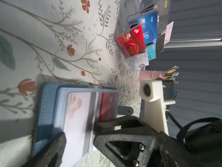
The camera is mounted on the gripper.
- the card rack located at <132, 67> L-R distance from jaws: Right by 8.0 centimeters.
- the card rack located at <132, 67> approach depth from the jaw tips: 26.6 centimeters.
